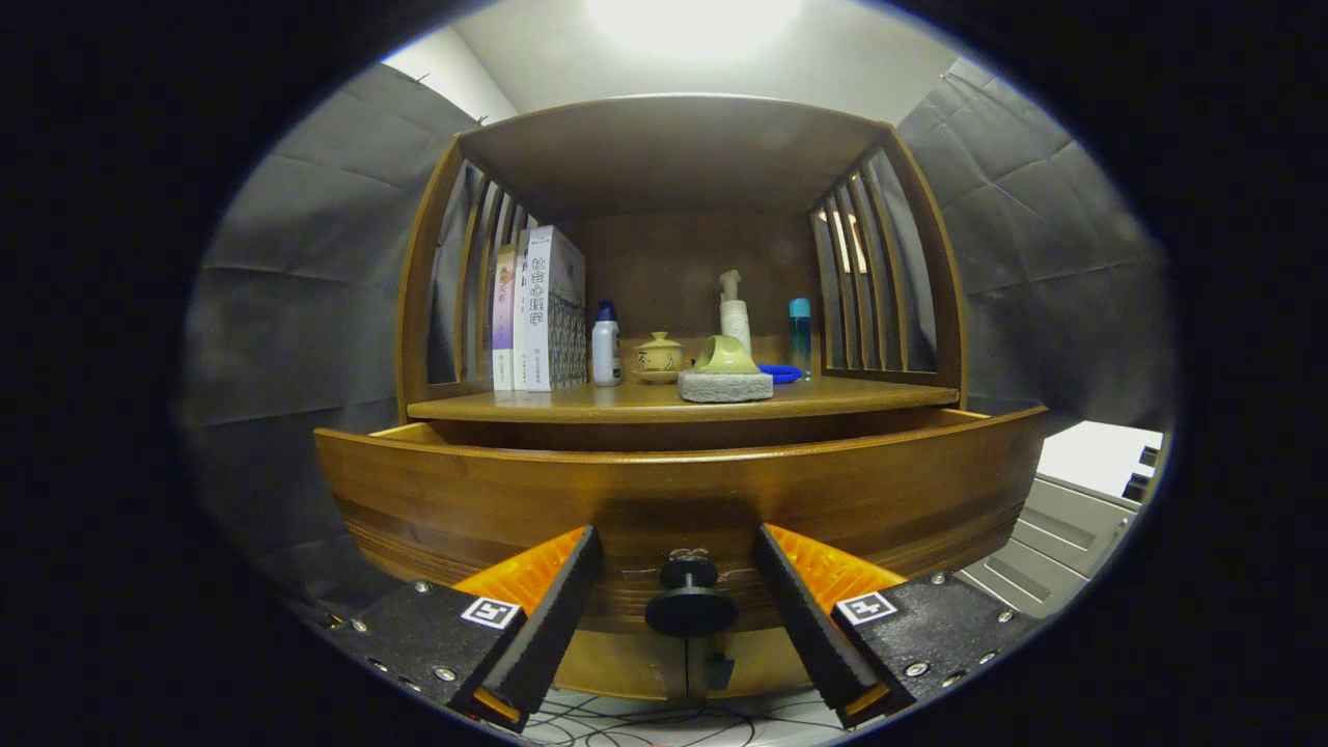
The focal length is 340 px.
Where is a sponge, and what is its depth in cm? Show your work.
Pixel: (702, 387)
Edge pixels: (678, 386), (773, 388)
Size in pixels = √((773 − 678)² + (388 − 386)²) = 95 px
Real size ≈ 7.4 cm
Depth = focal length × real size / size in pixels = 340 × 7.4 / 95 = 26.5 cm
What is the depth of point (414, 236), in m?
0.232
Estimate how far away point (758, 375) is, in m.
0.261
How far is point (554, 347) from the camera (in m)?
0.416
